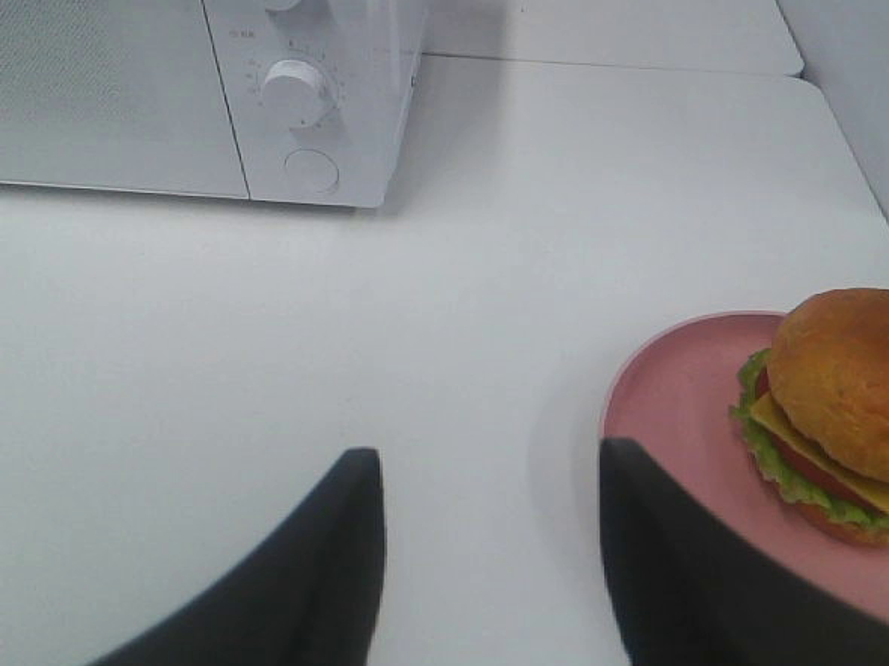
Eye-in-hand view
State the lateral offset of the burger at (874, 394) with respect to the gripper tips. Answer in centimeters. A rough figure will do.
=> 17 right
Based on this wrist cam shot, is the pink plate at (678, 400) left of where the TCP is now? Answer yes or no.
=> No.
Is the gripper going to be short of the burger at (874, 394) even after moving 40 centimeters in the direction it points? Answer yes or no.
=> No.
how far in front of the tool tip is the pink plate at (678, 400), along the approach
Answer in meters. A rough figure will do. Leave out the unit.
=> 0.28
